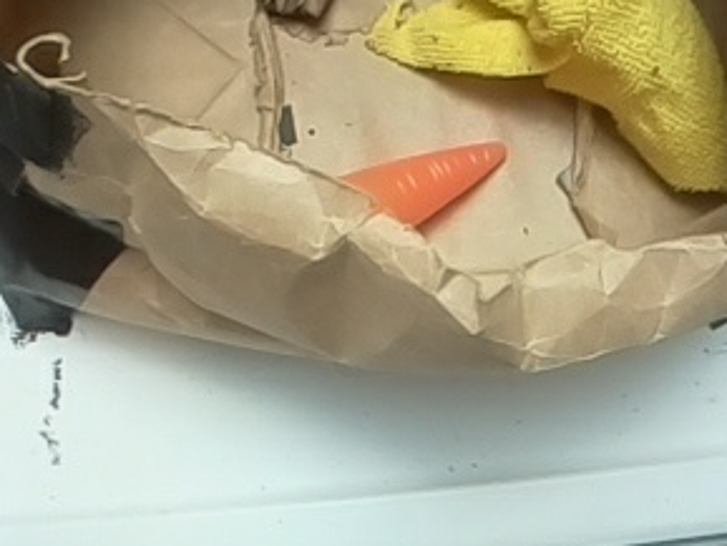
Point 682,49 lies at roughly 0.259 metres from the camera.
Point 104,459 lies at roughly 0.272 metres from the camera.
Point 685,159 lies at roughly 0.270 metres from the camera.
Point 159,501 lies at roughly 0.271 metres from the camera.
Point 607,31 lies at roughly 0.255 metres from the camera.
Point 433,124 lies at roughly 0.298 metres from the camera.
